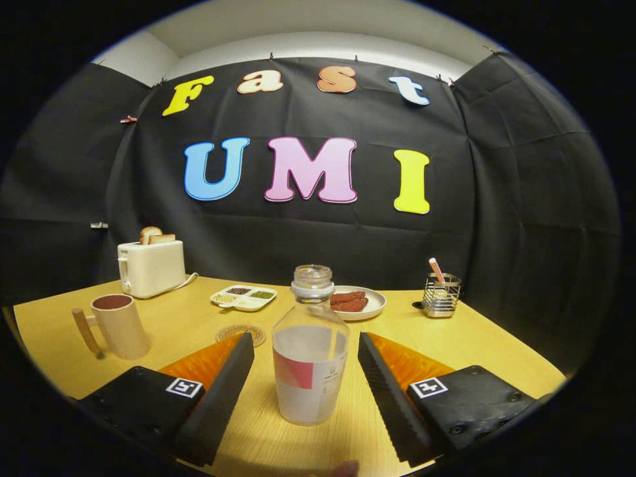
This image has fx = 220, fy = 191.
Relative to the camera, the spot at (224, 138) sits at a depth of 80.7cm.
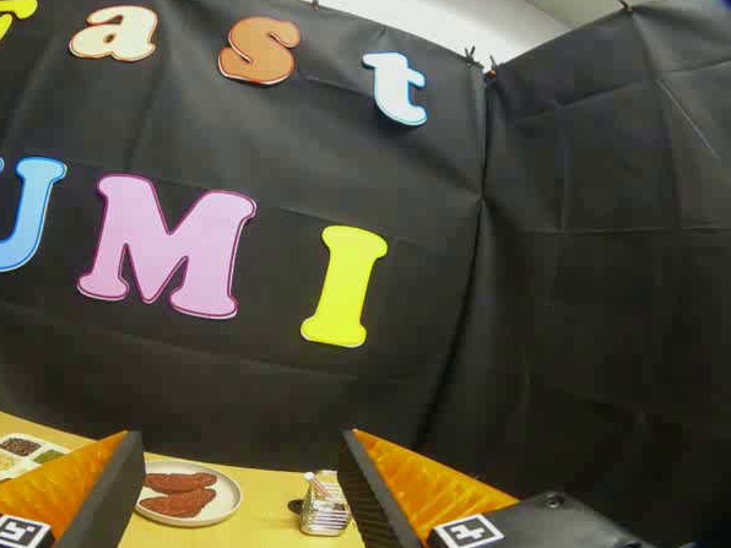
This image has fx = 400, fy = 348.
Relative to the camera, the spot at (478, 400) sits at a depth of 93.8cm.
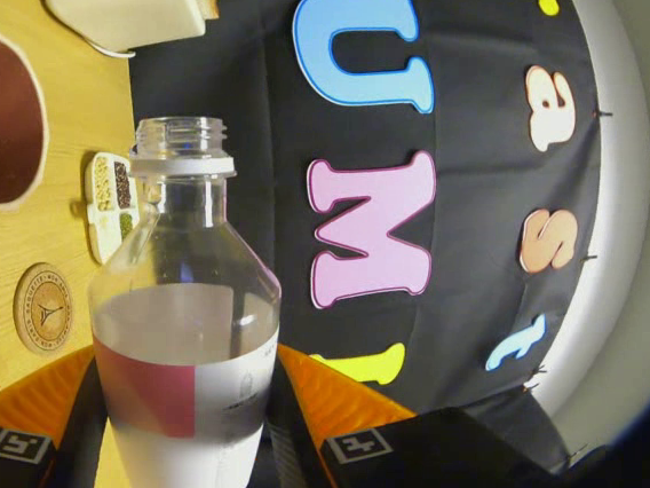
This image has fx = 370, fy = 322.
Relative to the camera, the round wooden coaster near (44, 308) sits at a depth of 23.6cm.
